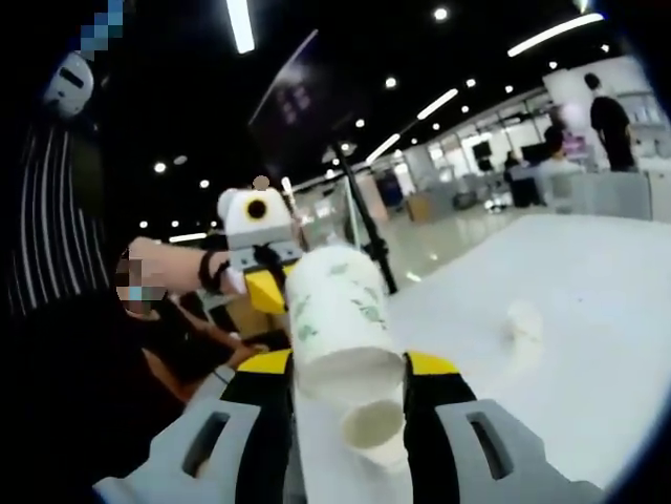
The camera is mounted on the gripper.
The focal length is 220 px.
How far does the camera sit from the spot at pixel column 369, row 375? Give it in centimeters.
9.6 centimeters
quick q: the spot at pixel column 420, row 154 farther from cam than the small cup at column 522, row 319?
yes
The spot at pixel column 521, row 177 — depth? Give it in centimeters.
317.7 centimeters
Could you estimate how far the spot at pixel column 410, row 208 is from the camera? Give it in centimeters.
522.1 centimeters
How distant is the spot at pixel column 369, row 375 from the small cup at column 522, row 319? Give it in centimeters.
30.6 centimeters
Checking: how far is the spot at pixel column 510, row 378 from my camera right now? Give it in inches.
9.2 inches
